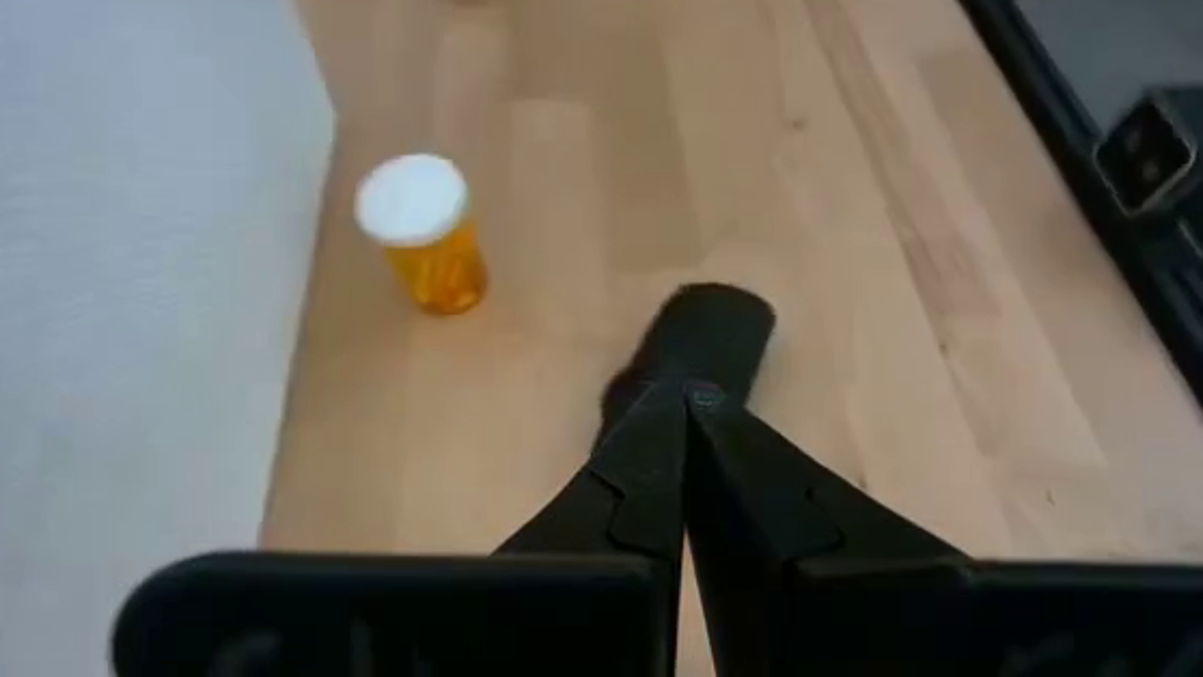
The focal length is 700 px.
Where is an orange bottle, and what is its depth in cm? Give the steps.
Location: (410, 192)
Opposite edges: (384, 164), (480, 297)
Apparent size = √((480 − 384)² + (297 − 164)²) = 164 px
Physical size ≈ 7.4 cm
Depth = focal length × physical size / apparent size = 700 × 7.4 / 164 = 31.6 cm
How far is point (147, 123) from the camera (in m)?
0.222
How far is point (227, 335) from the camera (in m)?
0.265
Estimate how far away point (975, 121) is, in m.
0.380
